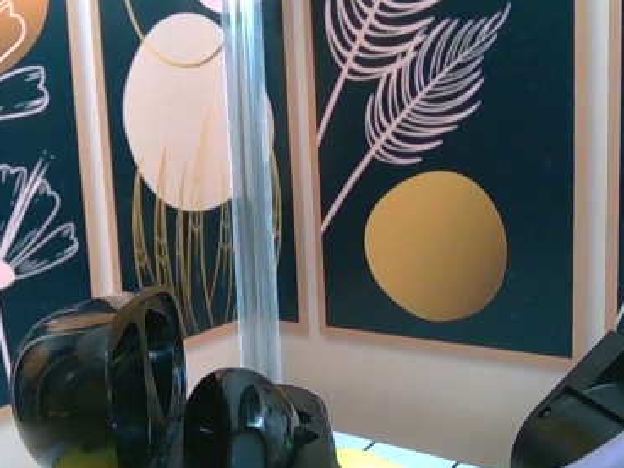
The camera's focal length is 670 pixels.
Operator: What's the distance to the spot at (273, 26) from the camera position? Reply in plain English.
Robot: The camera is separated from the spot at (273, 26) by 35 in.
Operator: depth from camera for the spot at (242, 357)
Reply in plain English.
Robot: Measured from the camera, the spot at (242, 357) is 38 in away.
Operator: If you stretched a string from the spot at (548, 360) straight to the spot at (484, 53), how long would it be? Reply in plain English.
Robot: The 3D distance between the spot at (548, 360) and the spot at (484, 53) comes to 14 in.
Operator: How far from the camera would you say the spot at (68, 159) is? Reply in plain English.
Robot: From the lens, the spot at (68, 159) is about 27 in away.
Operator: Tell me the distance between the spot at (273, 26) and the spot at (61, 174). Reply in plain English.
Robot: Going straight from the spot at (273, 26) to the spot at (61, 174) covers 14 in.
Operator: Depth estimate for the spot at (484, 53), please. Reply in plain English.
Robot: The spot at (484, 53) has a depth from the camera of 30 in.
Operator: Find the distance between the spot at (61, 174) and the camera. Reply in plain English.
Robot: The range from the camera to the spot at (61, 174) is 27 in.
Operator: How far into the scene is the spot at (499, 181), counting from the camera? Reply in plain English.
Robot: The spot at (499, 181) lies at roughly 30 in from the camera.
